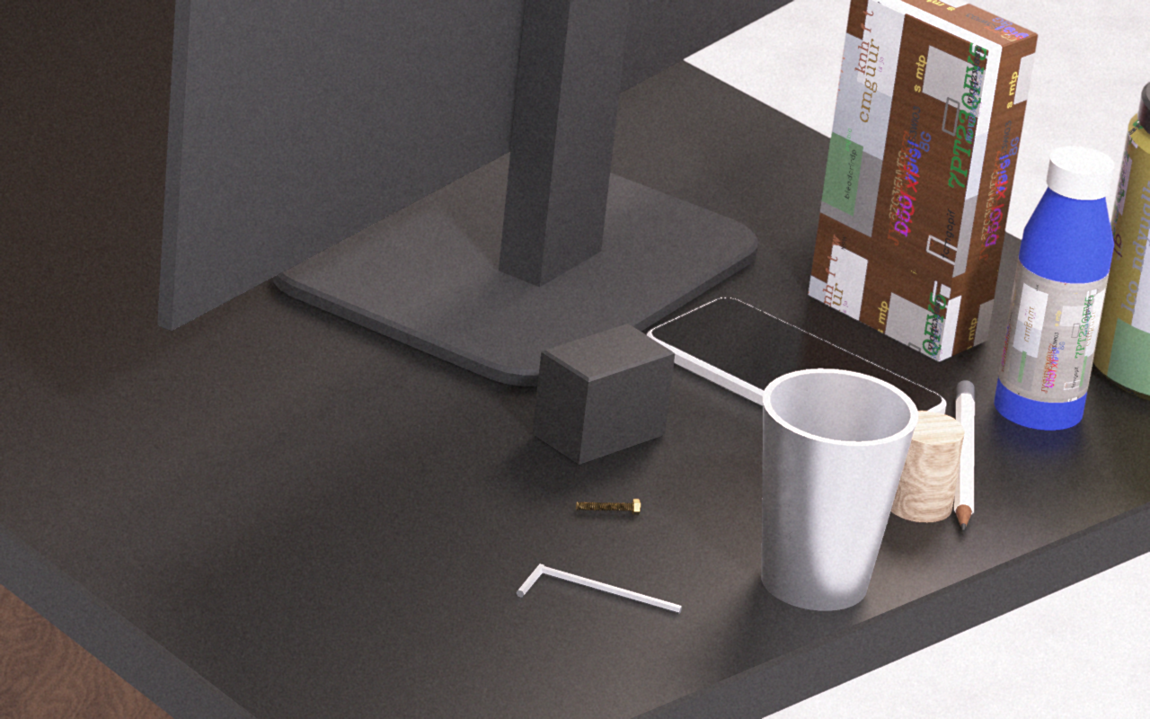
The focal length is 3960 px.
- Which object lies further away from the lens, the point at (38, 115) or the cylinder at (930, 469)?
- The point at (38, 115).
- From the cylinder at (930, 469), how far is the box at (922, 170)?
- 0.19m.
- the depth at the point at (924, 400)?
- 1.89m.
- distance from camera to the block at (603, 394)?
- 1.81m.
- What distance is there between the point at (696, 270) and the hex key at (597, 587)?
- 0.30m.
